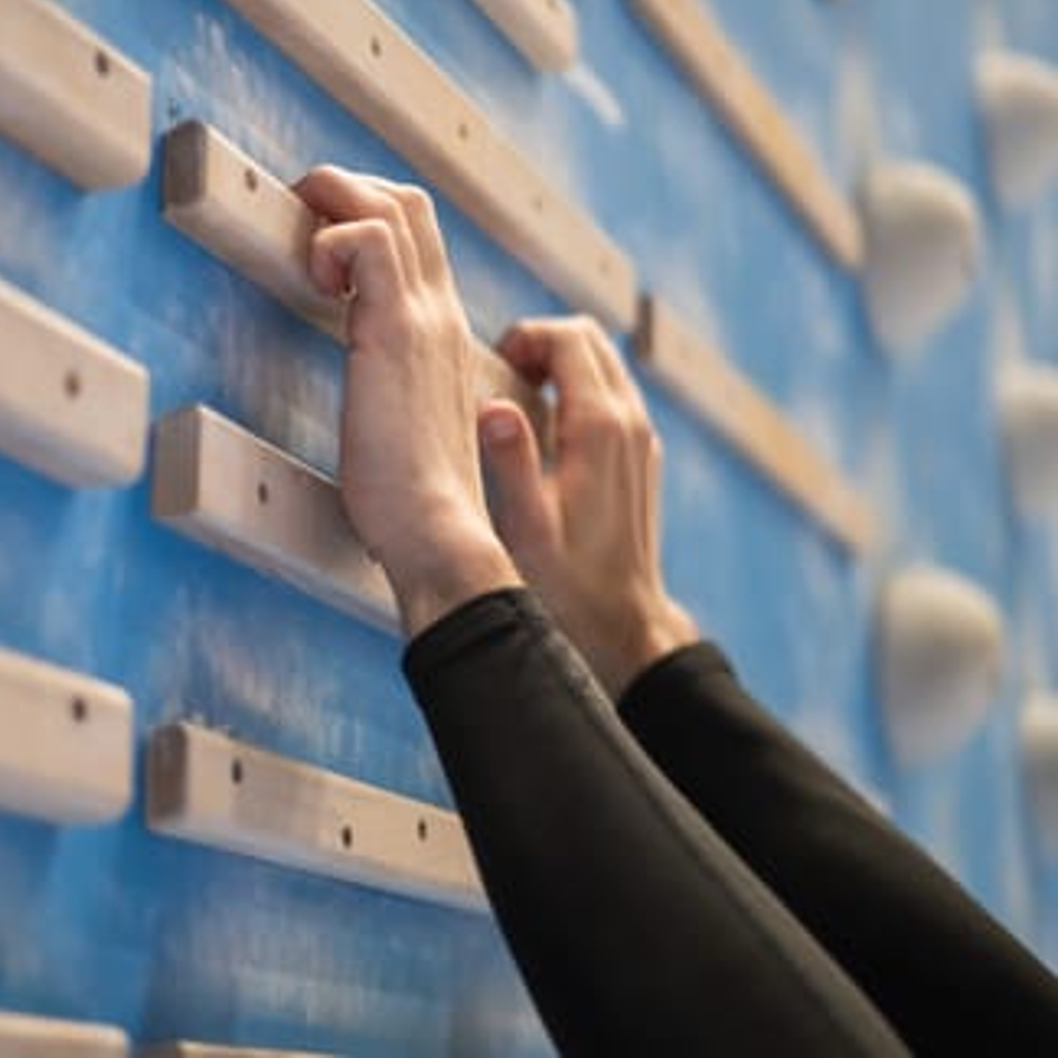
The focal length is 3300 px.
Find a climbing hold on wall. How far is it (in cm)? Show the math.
Location: (935, 661)
Edges: (929, 759), (942, 569)
Apparent size = sqrt((942 - 929)**2 + (759 - 569)**2) = 190 px
True size ~ 10.0 cm
Distance = focal length * true size / apparent size = 3300 * 10.0 / 190 = 173.7 cm
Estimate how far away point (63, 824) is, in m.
0.993
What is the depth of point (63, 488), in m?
1.011
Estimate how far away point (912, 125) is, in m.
1.924
